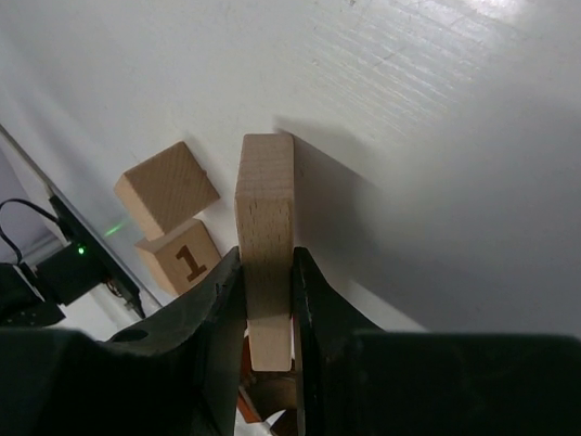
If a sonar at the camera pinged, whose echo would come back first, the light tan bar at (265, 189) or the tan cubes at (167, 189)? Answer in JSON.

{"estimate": "the light tan bar"}

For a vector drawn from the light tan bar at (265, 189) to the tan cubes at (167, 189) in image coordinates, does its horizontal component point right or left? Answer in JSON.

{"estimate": "left"}

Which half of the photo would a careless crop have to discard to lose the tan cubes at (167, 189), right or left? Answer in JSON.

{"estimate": "left"}

